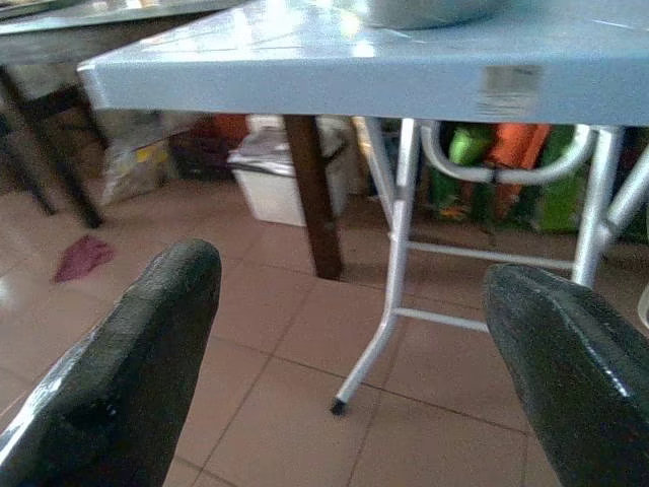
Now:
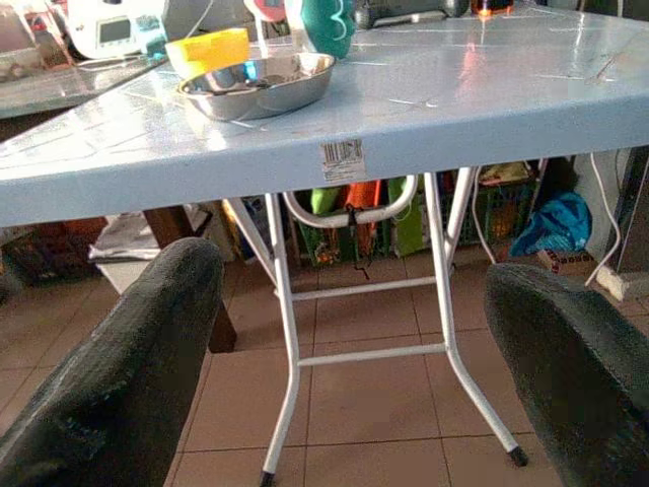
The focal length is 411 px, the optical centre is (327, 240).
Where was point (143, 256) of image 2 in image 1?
[274, 170]
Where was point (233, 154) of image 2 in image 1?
[382, 65]
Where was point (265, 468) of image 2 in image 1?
[338, 395]
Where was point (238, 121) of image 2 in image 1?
[395, 30]
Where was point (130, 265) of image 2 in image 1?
[262, 176]
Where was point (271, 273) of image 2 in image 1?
[391, 215]
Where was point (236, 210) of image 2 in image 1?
[372, 142]
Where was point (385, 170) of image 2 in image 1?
[561, 112]
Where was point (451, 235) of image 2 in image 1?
[614, 221]
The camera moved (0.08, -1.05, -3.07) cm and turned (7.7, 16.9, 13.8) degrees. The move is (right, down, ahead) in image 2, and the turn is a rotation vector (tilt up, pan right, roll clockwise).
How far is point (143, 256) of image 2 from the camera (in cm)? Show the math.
Same point in image 1: (274, 170)
Lens distortion: small
With the camera's turn undone = (274, 170) rotated by (-7.7, -16.9, -13.8) degrees = (134, 253)
Shift in x = 134 - 143 = -9 px, too small to triangulate
Depth by eye ≈ 115.3 cm
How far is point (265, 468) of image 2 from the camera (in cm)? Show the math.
Same point in image 1: (338, 395)
Lens distortion: small
With the camera's turn undone = (338, 395) rotated by (-7.7, -16.9, -13.8) degrees = (260, 474)
Shift in y = 474 - 468 = 6 px, too small to triangulate
Depth by eye ≈ 81.4 cm
